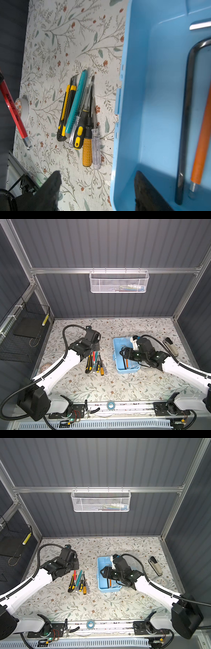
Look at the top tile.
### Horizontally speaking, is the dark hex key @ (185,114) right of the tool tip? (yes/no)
Yes

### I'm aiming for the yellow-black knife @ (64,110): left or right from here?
left

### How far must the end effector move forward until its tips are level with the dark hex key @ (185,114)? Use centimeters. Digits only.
8.1

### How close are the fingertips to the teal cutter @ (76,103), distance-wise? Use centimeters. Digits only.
20.3

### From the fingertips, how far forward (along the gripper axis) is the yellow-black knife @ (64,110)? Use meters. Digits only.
0.224

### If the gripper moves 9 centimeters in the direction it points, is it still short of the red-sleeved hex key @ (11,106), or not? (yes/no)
Yes

